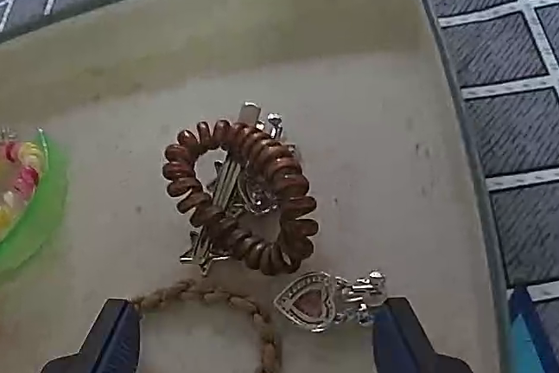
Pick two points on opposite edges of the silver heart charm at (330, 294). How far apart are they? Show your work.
True size ≈ 1.7 cm
Edges: (330, 273), (330, 327)
Size in the image = 327 − 273 = 54 px
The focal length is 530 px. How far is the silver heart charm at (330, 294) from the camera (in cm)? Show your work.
Depth = focal length × true size ÷ size in the image = 530 × 1.7 ÷ 54 = 16.7 cm
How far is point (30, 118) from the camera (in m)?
0.256
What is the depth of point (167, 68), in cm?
23.8
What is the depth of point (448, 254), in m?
0.158
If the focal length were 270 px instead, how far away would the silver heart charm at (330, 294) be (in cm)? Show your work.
Depth = focal length × true size ÷ size in the image = 270 × 1.7 ÷ 54 = 8.5 cm
